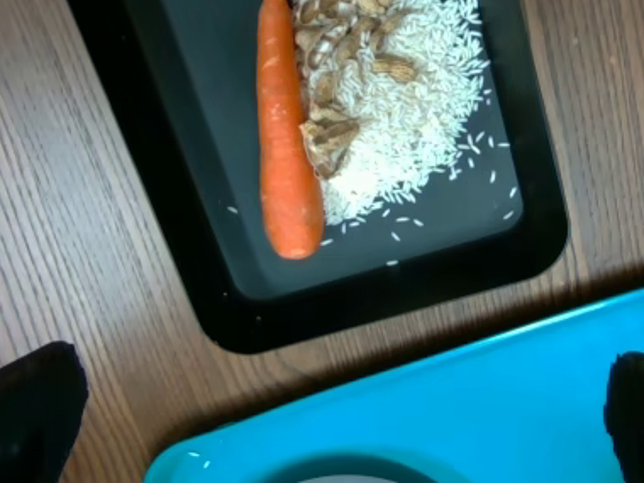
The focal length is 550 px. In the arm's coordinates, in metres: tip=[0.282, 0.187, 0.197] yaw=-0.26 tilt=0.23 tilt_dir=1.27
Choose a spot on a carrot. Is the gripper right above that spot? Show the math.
Carrot: pixel (290, 195)
Where the gripper would land: (343, 167)
Offset right in the picture ~ -0.025 m
Offset up in the picture ~ -0.014 m
Picture right, in the arm's axes = (cos(yaw), sin(yaw)) = (cos(-0.26), sin(-0.26)) = (0.966, -0.257)
Picture up, in the arm's axes = (-sin(yaw), cos(yaw)) = (0.257, 0.966)
Move = offset right * picture right + offset up * picture up = -0.025 * (0.966, -0.257) + (-0.014) * (0.257, 0.966) = (-0.028, -0.007) m
Target = tip + move = (0.282, 0.187) + (-0.028, -0.007) = (0.254, 0.180) m
Length of the move = sqrt((-0.028)**2 + (-0.007)**2) = 0.029 m
Lined up (within 0.02 m)? 0.029 >= 0.02, so no
